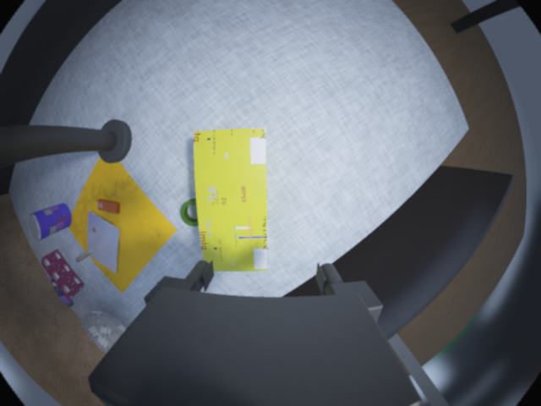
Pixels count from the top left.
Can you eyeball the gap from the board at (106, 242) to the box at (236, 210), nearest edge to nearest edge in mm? 215
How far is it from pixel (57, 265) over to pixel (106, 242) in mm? 267
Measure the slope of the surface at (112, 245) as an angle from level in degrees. 1
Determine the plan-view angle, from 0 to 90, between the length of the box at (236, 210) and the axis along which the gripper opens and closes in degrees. 89
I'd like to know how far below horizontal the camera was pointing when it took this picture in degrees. 78
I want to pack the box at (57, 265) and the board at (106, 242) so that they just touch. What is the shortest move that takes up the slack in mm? 143
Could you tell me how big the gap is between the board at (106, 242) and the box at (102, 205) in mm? 16
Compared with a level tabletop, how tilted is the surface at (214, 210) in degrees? 0
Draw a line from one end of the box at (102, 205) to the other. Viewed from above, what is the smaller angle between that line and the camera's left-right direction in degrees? 9
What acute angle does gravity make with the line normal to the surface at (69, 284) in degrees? 90
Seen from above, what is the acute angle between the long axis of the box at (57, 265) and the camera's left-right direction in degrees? 46
